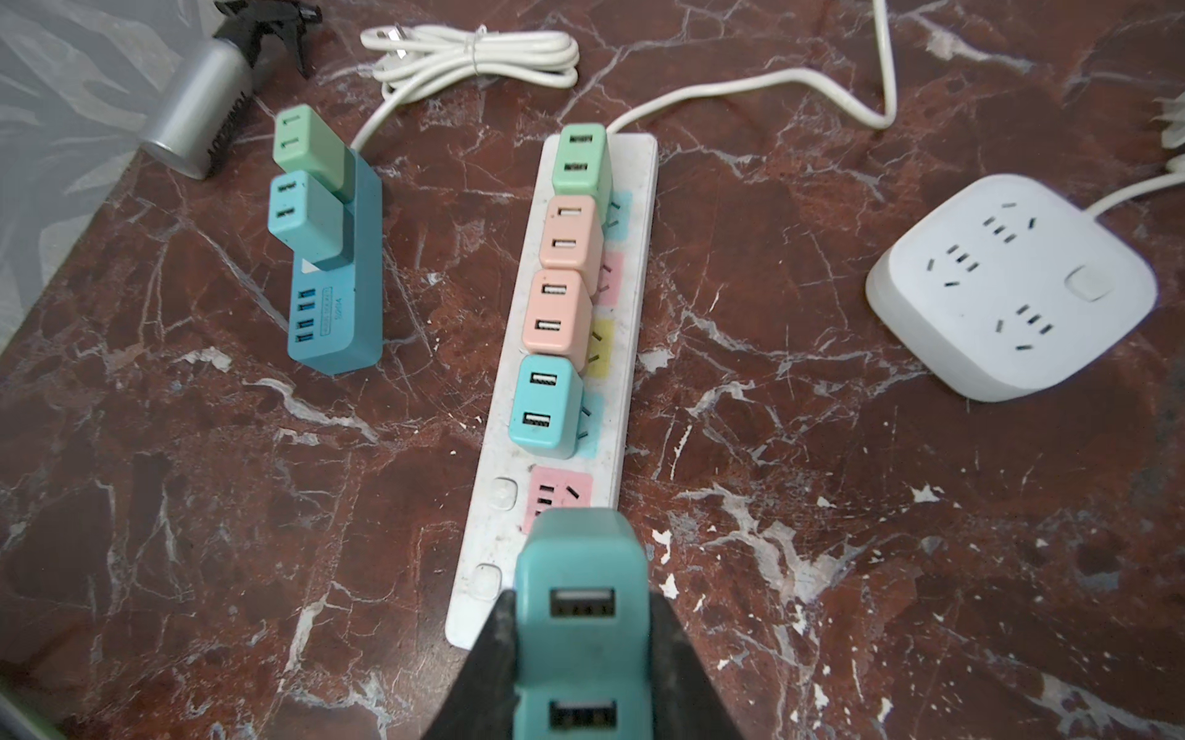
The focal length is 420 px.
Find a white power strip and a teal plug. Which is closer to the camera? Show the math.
White power strip: at (503, 499), depth ≈ 22.7 cm
Teal plug: at (582, 594), depth ≈ 8.1 cm
Compare the depths: 8.1 < 22.7
Closer to the camera: teal plug
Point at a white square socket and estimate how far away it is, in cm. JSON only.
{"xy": [1006, 288], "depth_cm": 21.4}
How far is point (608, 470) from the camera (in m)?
0.223
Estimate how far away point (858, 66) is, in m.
0.300
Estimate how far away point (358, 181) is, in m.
0.315
